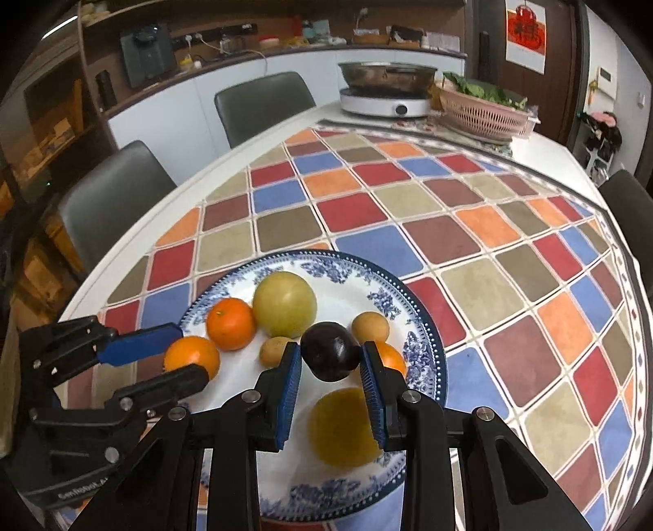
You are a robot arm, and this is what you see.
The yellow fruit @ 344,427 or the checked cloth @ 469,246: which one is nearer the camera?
The yellow fruit.
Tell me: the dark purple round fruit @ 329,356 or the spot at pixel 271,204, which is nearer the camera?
The dark purple round fruit @ 329,356.
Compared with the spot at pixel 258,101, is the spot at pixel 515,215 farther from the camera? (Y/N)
N.
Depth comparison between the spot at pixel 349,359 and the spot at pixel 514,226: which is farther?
The spot at pixel 514,226.
